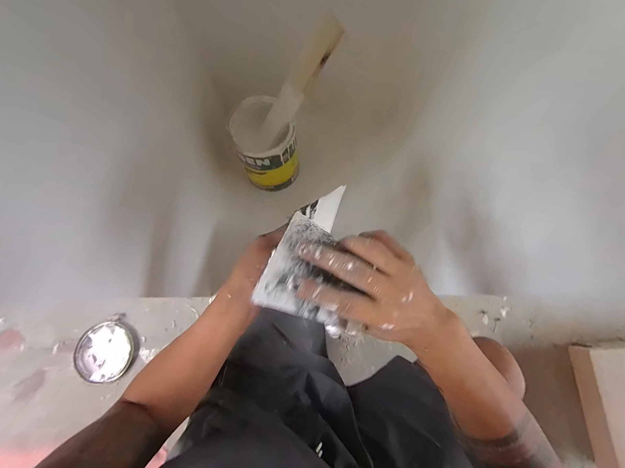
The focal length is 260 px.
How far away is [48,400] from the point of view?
2.195 feet

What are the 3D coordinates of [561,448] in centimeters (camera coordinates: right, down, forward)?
(65.3, 56.2, 68.9)

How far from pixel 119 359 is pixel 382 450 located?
2.219 feet

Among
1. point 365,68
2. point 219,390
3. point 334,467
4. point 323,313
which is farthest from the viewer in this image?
point 365,68

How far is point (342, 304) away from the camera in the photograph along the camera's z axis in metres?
0.22

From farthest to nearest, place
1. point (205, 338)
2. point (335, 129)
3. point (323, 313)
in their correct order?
point (335, 129) → point (205, 338) → point (323, 313)

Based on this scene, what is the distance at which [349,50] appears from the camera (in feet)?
2.11

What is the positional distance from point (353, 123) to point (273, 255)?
62.4cm

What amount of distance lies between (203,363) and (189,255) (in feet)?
0.94

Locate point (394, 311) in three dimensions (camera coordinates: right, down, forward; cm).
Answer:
(7.1, 6.7, 22.9)

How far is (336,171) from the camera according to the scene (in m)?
0.80

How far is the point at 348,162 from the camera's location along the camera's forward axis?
788 millimetres

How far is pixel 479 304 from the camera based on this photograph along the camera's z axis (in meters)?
0.74

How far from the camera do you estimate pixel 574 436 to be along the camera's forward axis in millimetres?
665

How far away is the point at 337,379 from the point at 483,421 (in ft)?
1.01

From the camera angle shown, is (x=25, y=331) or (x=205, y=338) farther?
(x=25, y=331)

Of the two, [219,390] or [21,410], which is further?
[21,410]

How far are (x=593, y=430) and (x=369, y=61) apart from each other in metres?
1.04

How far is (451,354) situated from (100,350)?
841mm

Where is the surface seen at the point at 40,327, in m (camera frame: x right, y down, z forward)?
(-0.729, 0.251, 0.705)

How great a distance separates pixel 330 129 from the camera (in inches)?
30.25

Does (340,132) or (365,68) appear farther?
(340,132)

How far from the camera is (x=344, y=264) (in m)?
0.23
